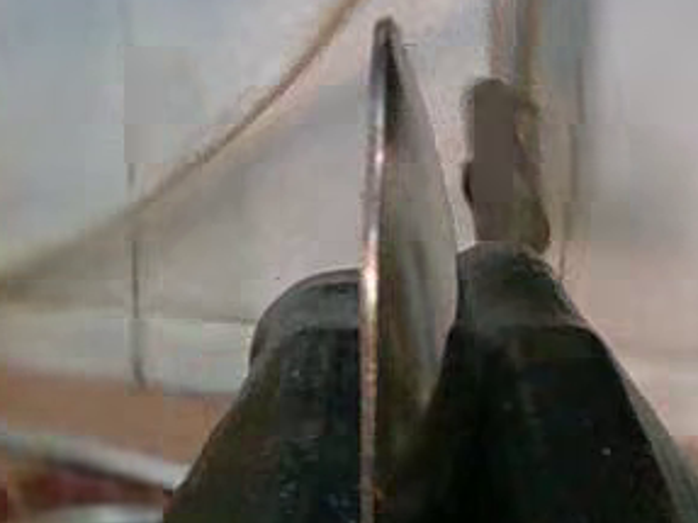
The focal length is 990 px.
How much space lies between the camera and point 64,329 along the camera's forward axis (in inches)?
17.92

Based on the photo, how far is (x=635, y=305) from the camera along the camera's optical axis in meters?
0.416

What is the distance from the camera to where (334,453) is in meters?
0.063

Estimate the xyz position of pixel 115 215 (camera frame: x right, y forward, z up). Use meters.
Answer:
(-0.106, 0.434, 0.020)

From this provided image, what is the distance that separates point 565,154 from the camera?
0.395m

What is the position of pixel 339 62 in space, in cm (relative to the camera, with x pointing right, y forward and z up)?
(-0.5, 39.8, 8.1)

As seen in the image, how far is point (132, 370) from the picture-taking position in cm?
45.6

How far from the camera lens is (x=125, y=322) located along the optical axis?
1.477 ft

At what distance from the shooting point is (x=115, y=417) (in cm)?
43.0

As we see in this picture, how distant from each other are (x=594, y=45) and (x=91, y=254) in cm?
23.7

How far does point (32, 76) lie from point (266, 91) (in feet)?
0.348

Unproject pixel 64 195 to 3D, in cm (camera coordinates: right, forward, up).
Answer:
(-13.0, 43.6, 2.9)

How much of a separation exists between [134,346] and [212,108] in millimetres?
120

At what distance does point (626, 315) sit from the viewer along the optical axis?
0.417m

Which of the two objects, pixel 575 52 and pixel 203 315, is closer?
pixel 575 52

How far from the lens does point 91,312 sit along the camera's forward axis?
451 mm

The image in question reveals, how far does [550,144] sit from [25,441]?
0.248m

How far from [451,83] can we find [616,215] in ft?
0.287

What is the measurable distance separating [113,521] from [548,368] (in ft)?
1.114
